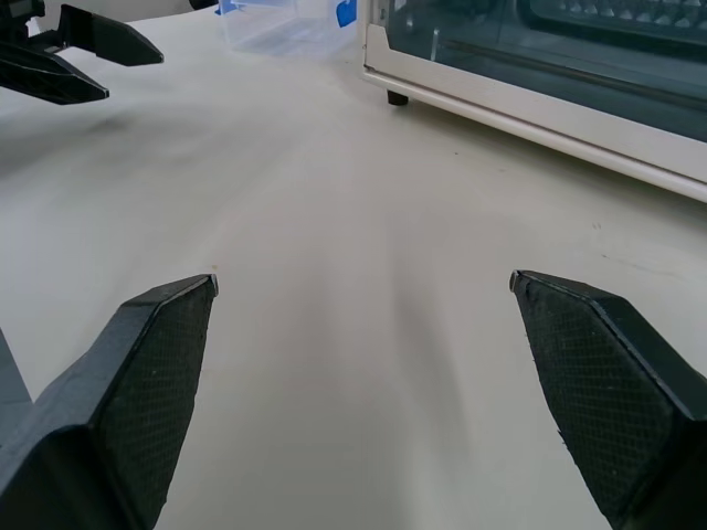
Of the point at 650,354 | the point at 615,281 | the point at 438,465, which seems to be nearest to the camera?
the point at 650,354

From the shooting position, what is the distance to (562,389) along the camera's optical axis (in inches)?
3.16

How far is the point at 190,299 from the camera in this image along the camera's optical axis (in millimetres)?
86

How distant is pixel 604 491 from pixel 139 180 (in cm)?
27.3

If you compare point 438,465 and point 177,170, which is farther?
point 177,170

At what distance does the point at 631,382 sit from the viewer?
2.49 inches

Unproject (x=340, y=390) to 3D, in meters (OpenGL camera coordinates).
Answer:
(-0.002, -0.045, -0.157)

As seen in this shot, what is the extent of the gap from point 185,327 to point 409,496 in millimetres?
90

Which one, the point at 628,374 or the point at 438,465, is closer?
the point at 628,374

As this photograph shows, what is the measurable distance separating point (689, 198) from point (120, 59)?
14.67 inches

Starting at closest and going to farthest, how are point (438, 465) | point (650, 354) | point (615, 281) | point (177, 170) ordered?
point (650, 354), point (438, 465), point (615, 281), point (177, 170)

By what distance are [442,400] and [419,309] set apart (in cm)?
4.3

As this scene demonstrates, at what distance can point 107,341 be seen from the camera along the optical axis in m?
0.07

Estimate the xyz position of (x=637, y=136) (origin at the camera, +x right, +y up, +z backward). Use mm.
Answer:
(150, 67, -222)

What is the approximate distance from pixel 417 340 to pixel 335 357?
33 mm

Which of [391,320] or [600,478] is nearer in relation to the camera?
[600,478]

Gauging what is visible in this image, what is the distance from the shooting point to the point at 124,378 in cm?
6.0

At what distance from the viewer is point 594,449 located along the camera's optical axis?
7.0cm

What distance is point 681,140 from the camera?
21.1 cm

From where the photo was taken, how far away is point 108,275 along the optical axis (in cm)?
20.6

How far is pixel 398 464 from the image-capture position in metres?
0.14

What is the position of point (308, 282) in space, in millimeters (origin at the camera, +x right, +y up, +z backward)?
(-18, -8, -200)

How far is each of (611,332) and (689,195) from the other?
0.680 feet
